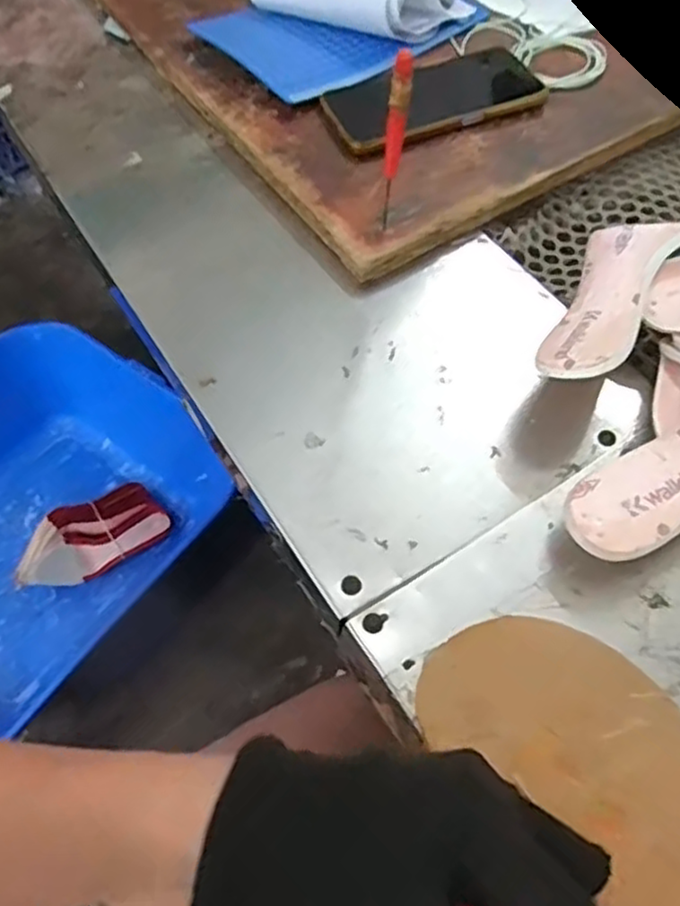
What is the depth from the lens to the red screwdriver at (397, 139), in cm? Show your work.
Edge pixels: (406, 48), (384, 230)
Actual span across the view ≈ 11.0 cm
Apparent span = sqrt((406 - 384)^2 + (230 - 48)^2) = 183 px
Focal length ≈ 700 px
Depth = focal length * actual span / apparent span = 700 * 11.0 / 183 = 42.1 cm
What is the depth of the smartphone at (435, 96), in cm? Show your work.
Edge pixels: (332, 128), (531, 72)
Actual span across the view ≈ 16.0 cm
Apparent span = sqrt((531 - 332)^2 + (128 - 72)^2) = 207 px
Depth = focal length * actual span / apparent span = 700 * 16.0 / 207 = 54.1 cm
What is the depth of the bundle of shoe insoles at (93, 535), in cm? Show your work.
Edge pixels: (14, 577), (167, 511)
Actual span across the view ≈ 26.4 cm
Apparent span = sqrt((167 - 14)^2 + (577 - 511)^2) = 167 px
Depth = focal length * actual span / apparent span = 700 * 26.4 / 167 = 110.7 cm
